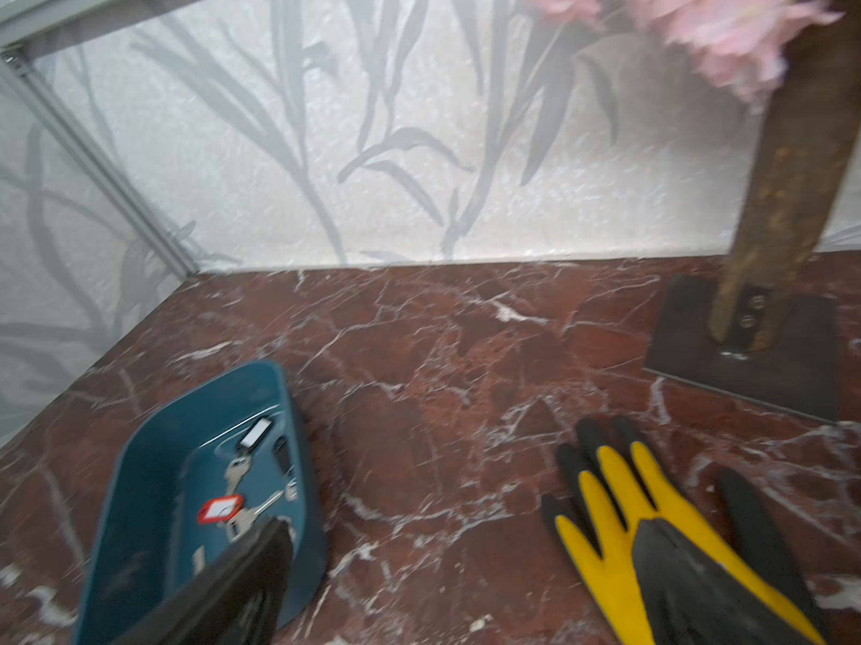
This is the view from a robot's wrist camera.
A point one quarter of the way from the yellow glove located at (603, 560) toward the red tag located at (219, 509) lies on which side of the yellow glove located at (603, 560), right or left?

Left.

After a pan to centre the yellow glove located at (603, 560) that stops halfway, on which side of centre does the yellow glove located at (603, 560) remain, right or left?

Right.

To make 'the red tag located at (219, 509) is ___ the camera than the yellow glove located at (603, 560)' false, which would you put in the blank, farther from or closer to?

Closer to.

